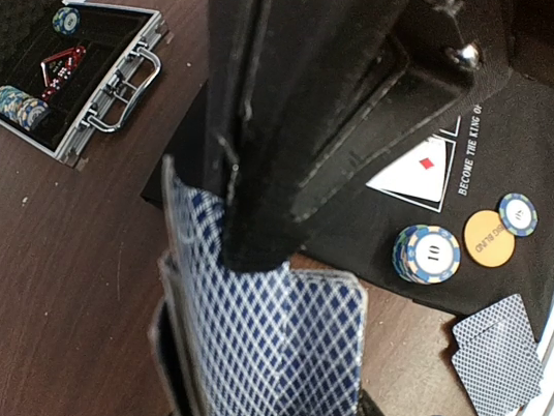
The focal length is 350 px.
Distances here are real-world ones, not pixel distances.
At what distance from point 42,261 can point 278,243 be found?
356 millimetres

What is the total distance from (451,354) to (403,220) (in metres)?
0.12

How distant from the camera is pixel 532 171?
0.864 ft

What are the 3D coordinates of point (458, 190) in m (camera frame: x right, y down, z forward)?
(0.155, -0.016, 0.271)

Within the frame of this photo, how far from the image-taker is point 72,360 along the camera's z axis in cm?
27.9

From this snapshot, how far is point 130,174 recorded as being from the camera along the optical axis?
32.5cm

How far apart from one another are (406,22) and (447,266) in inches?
8.06

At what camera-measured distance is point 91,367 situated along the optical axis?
27.5 cm

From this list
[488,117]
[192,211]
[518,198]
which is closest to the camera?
[192,211]

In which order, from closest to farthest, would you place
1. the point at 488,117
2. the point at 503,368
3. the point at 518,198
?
1. the point at 503,368
2. the point at 518,198
3. the point at 488,117

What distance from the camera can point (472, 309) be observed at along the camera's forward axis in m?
0.24

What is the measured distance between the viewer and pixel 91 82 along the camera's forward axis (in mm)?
322

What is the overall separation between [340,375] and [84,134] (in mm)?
366

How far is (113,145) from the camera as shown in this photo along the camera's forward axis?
0.34m

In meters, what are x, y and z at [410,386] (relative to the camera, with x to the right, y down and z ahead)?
(0.107, 0.140, 0.236)

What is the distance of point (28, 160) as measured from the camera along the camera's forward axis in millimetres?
358

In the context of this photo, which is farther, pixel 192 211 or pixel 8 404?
pixel 8 404

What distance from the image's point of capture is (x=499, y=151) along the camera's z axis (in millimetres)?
275

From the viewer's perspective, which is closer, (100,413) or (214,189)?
(214,189)

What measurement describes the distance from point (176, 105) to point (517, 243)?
0.35 m

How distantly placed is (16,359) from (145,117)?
0.31 m

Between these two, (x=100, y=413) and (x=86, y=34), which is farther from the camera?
(x=86, y=34)

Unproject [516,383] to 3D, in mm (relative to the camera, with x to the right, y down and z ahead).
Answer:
(195, 139, 210)
